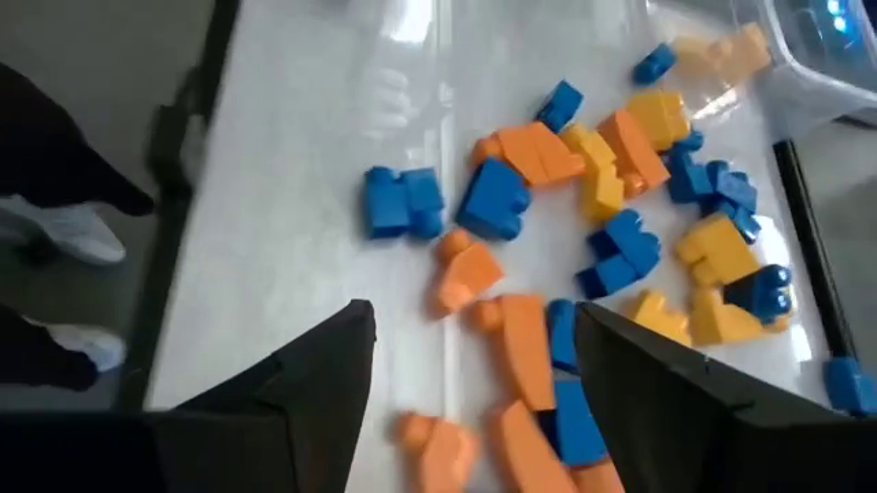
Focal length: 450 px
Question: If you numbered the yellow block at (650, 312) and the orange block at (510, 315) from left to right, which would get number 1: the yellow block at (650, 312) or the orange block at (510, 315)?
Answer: the orange block

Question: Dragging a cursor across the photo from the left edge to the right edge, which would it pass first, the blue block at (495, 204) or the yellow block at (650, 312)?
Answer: the blue block

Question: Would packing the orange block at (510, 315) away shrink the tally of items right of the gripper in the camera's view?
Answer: yes

